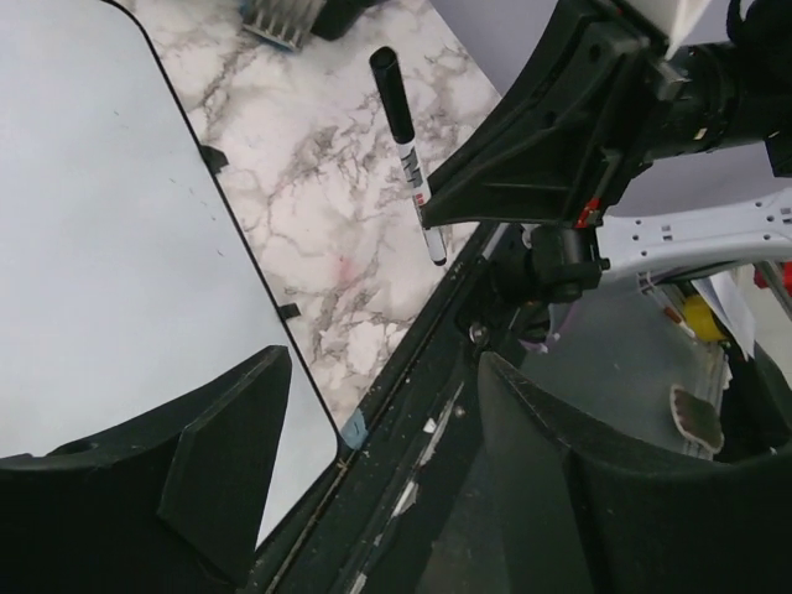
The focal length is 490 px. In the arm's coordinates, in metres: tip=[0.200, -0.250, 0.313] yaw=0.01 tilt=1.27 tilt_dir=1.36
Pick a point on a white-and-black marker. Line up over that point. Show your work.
White-and-black marker: at (384, 61)
Where the gripper would land: (179, 427)
Offset right in the image ≈ 0.003 m
Offset up in the image ≈ 0.125 m
Image right, in the arm's axes = (cos(yaw), sin(yaw)) = (cos(0.01), sin(0.01)) = (1.000, 0.010)
Image up, in the arm's axes = (-sin(yaw), cos(yaw)) = (-0.010, 1.000)
Move = offset right × image right + offset up × image up = 0.003 × (1.000, 0.010) + 0.125 × (-0.010, 1.000) = (0.002, 0.125) m
New position = tip + move = (0.200, -0.250) + (0.002, 0.125) = (0.202, -0.125) m
Distance to move = √(0.002² + 0.125²) = 0.125 m
Lined up to begin with (within 0.02 m)? 0.125 ≥ 0.02, so no
